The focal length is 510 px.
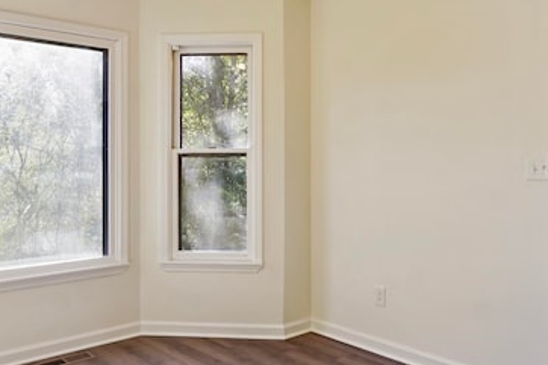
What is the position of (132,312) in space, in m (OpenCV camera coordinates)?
(-1.04, 0.96, 3.86)

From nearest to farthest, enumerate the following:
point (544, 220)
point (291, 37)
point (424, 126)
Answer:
point (544, 220), point (424, 126), point (291, 37)

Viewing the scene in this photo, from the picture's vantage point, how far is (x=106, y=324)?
3731 mm

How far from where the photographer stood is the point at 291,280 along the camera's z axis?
12.6 ft

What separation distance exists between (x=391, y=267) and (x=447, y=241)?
1.54 feet

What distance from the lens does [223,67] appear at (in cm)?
385

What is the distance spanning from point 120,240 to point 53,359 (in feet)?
2.85

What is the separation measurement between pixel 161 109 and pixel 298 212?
1.28 meters

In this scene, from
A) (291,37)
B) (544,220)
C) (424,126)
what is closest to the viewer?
(544,220)

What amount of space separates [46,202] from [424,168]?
8.24ft

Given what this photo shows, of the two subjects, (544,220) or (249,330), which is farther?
(249,330)

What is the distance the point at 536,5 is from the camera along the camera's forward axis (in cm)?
262

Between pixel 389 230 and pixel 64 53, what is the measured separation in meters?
2.52

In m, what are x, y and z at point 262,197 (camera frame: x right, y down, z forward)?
(-0.08, 0.11, 3.77)

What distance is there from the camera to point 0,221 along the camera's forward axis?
10.9 ft

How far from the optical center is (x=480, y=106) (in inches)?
113

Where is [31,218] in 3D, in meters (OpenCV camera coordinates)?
(-1.60, 0.24, 3.45)

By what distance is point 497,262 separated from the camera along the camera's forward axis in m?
2.83

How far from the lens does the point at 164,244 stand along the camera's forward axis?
3.82 metres

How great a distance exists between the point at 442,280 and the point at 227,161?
5.75 ft

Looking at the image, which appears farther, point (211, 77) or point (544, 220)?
point (211, 77)

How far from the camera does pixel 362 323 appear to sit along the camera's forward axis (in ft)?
11.8
